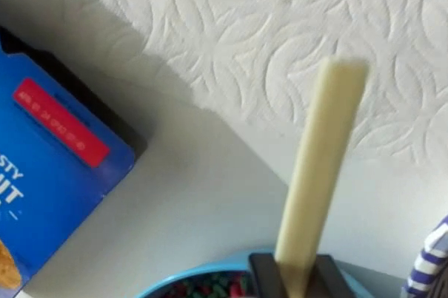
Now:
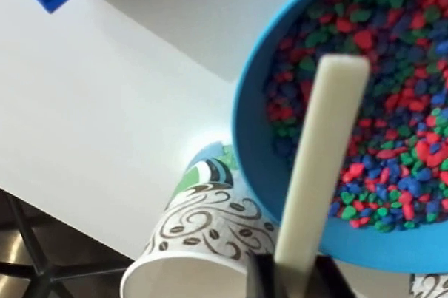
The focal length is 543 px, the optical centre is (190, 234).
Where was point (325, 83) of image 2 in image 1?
moved
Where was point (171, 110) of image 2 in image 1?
out of view
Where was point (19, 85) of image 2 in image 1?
out of view
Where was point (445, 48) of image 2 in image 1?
out of view
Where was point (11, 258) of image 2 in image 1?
out of view
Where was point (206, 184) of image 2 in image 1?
out of view
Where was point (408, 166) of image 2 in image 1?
out of view
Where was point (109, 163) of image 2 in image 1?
out of view
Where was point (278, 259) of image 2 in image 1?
on the gripper
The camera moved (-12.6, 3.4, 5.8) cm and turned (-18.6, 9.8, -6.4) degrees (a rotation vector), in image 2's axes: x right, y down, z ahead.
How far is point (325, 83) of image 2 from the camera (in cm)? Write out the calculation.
In image 1: it moved, so can't triangulate
Estimated depth ~ 12.6 cm
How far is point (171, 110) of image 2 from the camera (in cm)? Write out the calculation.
In image 1: out of view, so can't triangulate
Estimated depth ~ 33.3 cm
